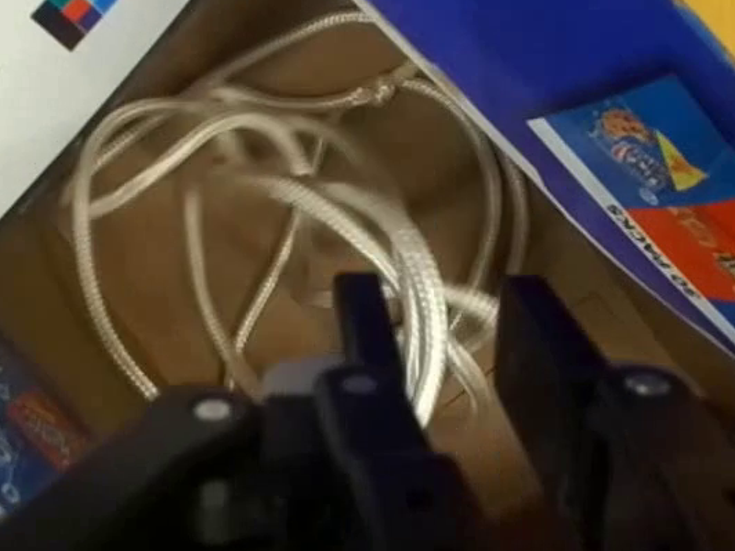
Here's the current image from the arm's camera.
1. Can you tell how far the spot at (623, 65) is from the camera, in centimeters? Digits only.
17.5
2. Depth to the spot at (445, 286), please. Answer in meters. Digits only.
0.394
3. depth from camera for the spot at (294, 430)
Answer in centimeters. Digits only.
12.7
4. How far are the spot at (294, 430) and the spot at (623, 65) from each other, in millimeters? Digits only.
90
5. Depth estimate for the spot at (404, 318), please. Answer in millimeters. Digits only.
385
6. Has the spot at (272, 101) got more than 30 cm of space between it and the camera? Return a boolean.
true
